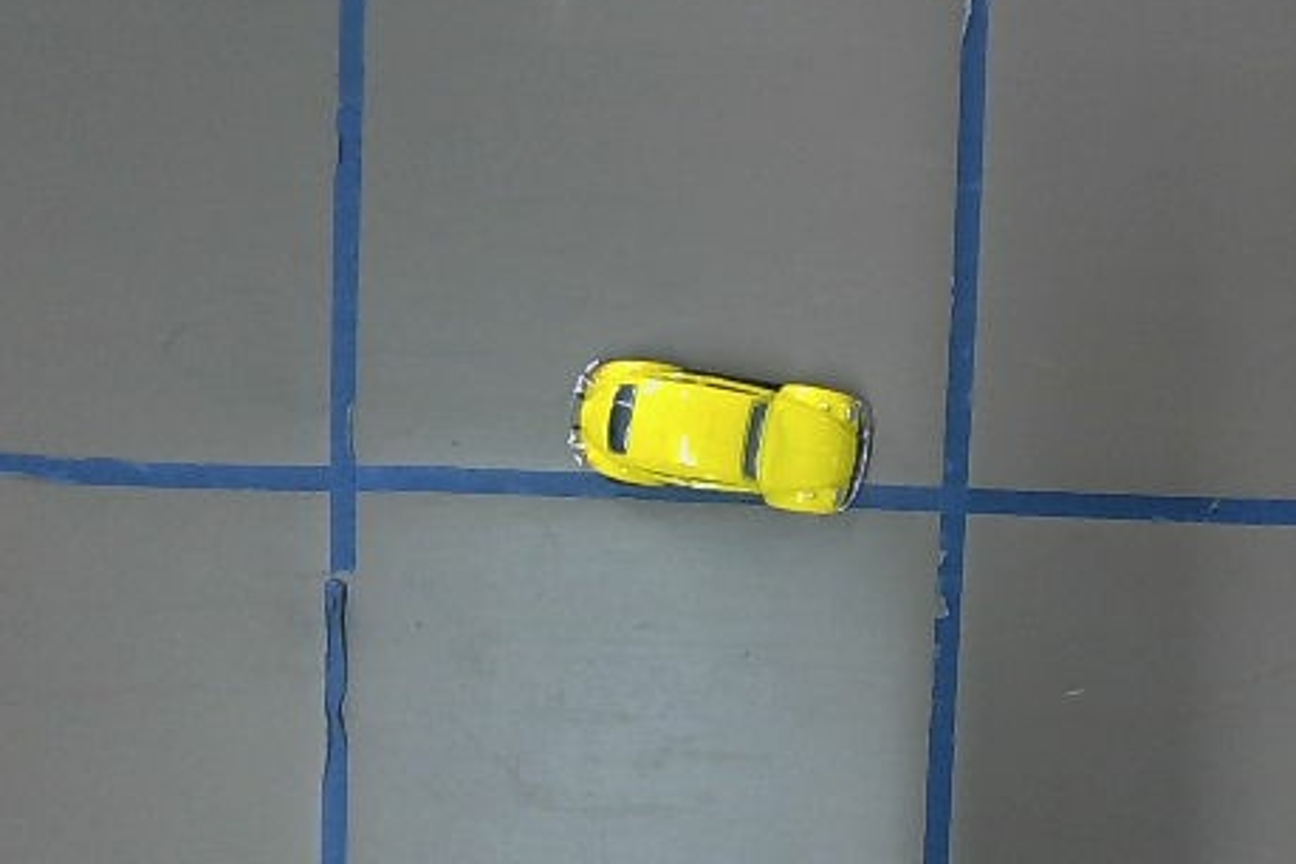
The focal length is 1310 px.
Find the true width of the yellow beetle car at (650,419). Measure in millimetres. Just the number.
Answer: 39
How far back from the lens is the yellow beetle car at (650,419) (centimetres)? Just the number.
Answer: 48
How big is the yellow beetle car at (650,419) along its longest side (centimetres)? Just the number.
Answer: 11
